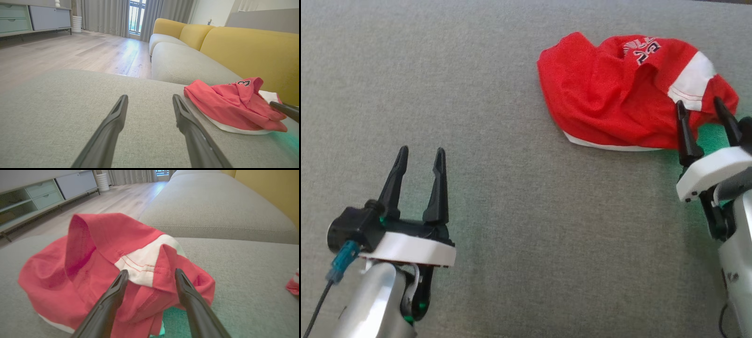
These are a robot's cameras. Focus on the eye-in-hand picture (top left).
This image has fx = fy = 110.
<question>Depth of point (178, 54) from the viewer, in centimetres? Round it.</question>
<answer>It's 89 centimetres away.</answer>
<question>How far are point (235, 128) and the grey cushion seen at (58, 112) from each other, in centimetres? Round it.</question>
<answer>It's about 33 centimetres.</answer>
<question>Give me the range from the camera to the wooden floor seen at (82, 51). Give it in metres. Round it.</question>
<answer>I'd estimate 1.63 metres.</answer>
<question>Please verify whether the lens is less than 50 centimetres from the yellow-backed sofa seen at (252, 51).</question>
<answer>No</answer>
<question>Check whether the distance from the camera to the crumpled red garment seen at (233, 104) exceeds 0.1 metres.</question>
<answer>Yes</answer>
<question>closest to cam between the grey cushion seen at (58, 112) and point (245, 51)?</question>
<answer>I'd say the grey cushion seen at (58, 112).</answer>
